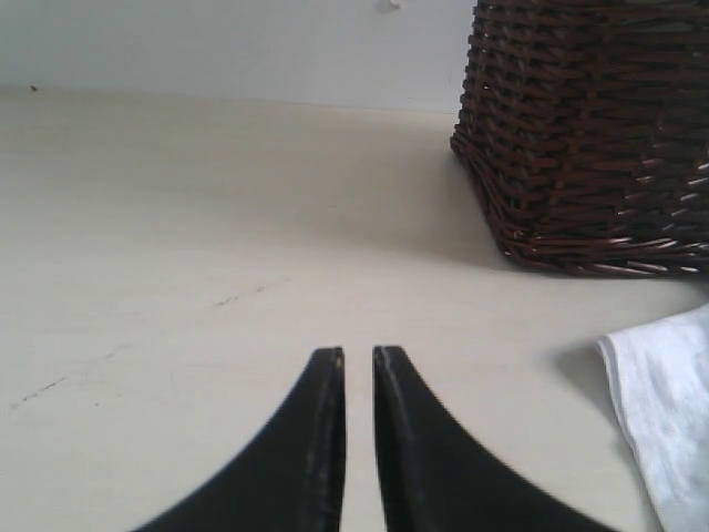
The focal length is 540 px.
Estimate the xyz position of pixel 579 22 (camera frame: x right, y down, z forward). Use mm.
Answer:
(133, -128, 322)

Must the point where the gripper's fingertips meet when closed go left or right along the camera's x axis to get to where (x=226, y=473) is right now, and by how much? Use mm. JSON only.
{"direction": "left", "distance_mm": 18}

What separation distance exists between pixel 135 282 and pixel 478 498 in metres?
0.349

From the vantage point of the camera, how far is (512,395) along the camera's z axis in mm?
315

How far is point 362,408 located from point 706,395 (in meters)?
0.198

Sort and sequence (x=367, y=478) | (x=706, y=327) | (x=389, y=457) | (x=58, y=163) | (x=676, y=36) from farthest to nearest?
(x=58, y=163) → (x=706, y=327) → (x=676, y=36) → (x=367, y=478) → (x=389, y=457)

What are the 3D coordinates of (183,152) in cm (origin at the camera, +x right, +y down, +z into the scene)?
(-16.7, -8.8, 54.0)

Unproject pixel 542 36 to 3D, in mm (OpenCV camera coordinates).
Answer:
(122, -132, 353)

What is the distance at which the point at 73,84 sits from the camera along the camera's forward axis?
2.141 ft

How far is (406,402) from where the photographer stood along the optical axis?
90 mm

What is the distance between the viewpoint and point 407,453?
0.255 feet

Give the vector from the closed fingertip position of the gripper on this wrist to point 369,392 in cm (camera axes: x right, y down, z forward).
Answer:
(0.8, 5.4, 18.9)

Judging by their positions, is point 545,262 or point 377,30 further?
point 377,30

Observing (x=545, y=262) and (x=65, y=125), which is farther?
(x=65, y=125)

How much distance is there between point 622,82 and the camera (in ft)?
1.076

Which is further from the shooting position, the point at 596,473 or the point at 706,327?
the point at 706,327

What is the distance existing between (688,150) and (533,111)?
0.322ft

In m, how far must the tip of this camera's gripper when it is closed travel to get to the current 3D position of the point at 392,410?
0.028

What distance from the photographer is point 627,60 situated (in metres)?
0.321

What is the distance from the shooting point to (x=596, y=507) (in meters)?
0.261

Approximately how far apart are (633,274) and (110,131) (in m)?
0.501

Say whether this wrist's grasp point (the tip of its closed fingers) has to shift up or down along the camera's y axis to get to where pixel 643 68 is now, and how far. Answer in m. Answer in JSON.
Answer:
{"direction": "up", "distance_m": 0.133}

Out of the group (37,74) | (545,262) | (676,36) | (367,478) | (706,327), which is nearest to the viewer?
(367,478)

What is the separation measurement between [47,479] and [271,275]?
183 mm

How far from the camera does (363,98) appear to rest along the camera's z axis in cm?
69.2

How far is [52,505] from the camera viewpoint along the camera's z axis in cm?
24.2

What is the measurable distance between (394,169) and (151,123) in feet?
0.875
